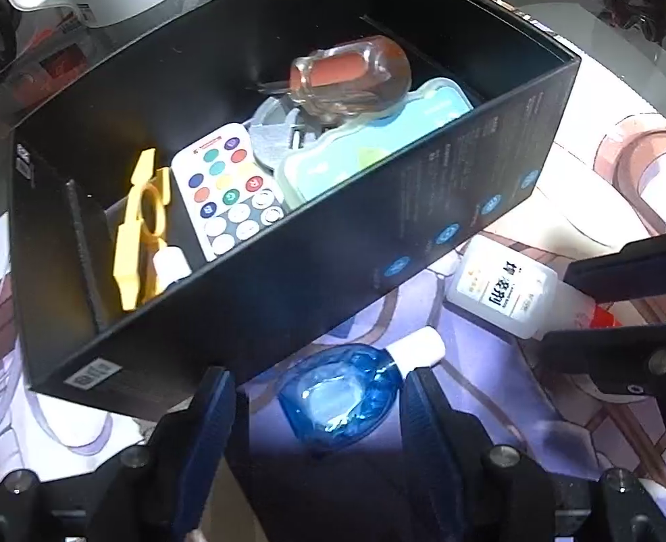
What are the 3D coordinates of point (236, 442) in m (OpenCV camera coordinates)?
(-0.034, 0.061, 0.136)

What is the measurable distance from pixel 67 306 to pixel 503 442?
150 mm

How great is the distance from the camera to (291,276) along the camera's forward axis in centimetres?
10.2

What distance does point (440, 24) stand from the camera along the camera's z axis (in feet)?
0.46

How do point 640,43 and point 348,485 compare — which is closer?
point 348,485

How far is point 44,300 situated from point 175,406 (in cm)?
5.5

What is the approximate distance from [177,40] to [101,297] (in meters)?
0.11

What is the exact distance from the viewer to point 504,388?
0.13 m

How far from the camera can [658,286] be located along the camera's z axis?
0.10 m

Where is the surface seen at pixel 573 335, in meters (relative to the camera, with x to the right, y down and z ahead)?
(0.071, 0.019, 0.108)

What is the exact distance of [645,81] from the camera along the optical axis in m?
0.18

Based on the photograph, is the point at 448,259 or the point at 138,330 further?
the point at 448,259

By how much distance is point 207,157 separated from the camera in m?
0.18

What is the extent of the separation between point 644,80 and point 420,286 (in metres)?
0.21

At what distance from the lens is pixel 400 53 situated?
129mm

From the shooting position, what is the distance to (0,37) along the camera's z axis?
693 millimetres

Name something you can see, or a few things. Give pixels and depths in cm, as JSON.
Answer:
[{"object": "black cardboard box", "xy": [389, 238], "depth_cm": 11.6}, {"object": "faceted blue bottle", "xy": [338, 405], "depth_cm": 11.5}]

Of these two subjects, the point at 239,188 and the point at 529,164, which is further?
the point at 239,188
